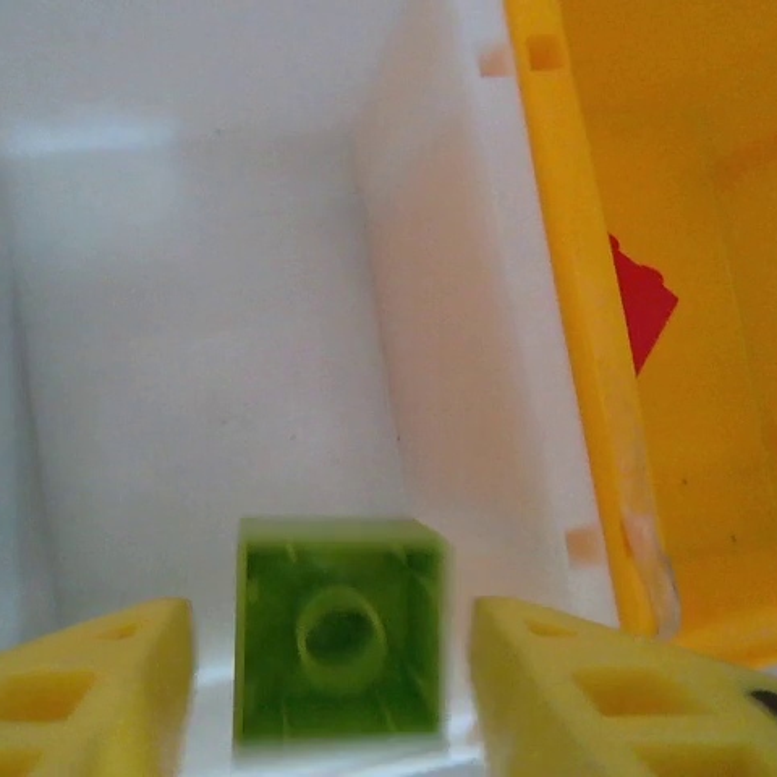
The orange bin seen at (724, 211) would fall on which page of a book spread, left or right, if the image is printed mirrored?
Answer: Left.
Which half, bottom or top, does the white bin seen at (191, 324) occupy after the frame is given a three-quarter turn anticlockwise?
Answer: Top.
